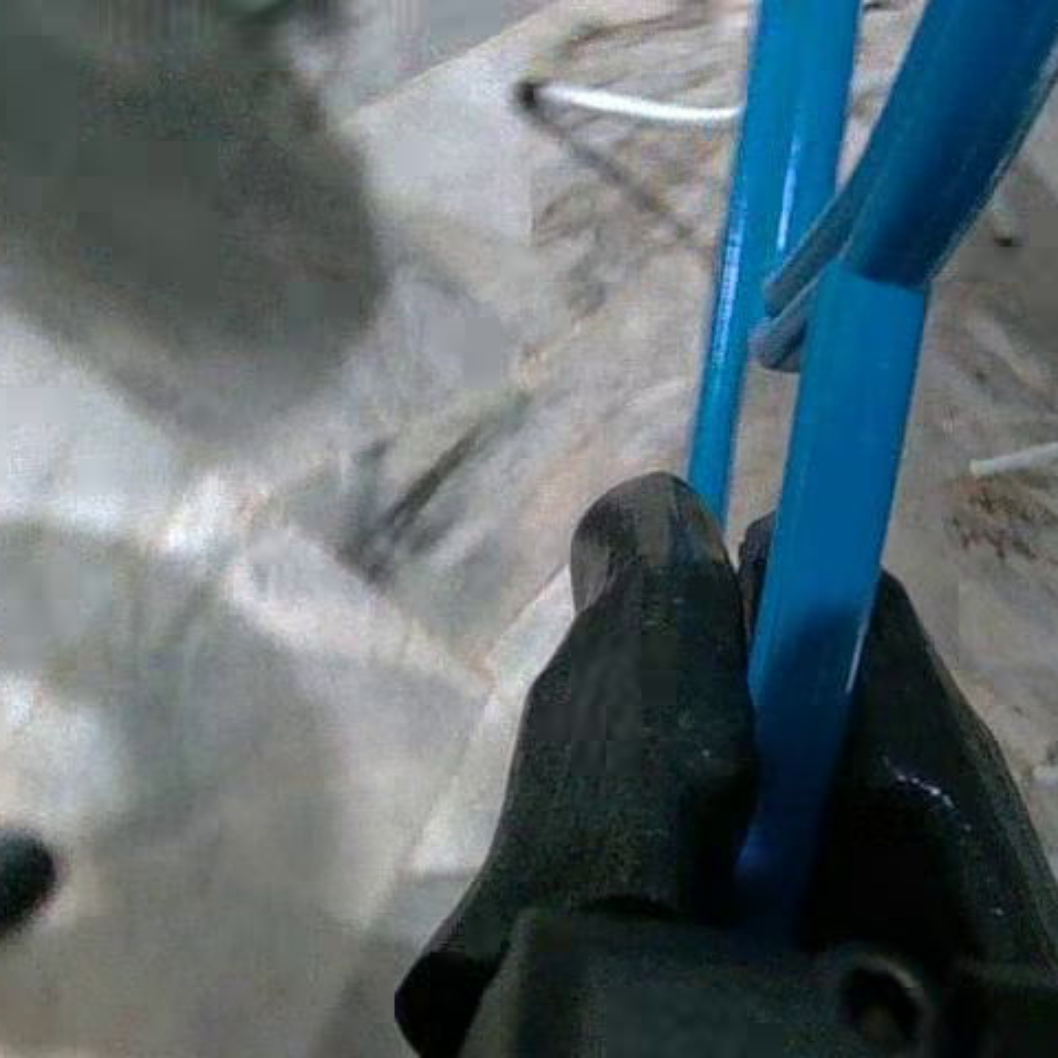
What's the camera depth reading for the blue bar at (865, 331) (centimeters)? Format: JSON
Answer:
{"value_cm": 6.1}
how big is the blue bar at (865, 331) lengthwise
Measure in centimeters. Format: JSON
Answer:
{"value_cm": 4.5}
